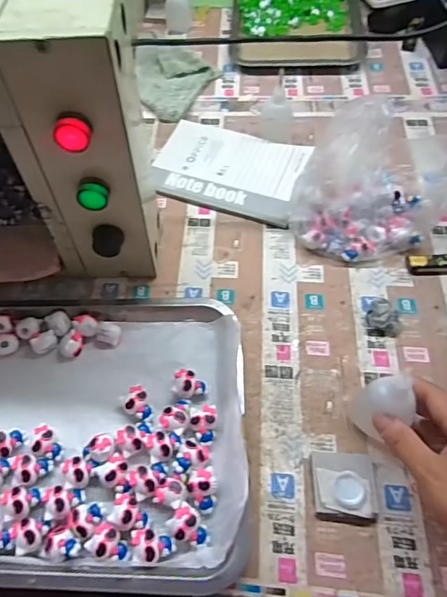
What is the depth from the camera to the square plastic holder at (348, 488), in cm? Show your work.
Edge pixels: (344, 453), (344, 523)
True size across the view ≈ 6.0 cm
Size in the image = 523 − 453 = 70 px
Focal length ≈ 460 px
Distance = focal length × true size ÷ size in the image = 460 × 6.0 ÷ 70 = 39.4 cm
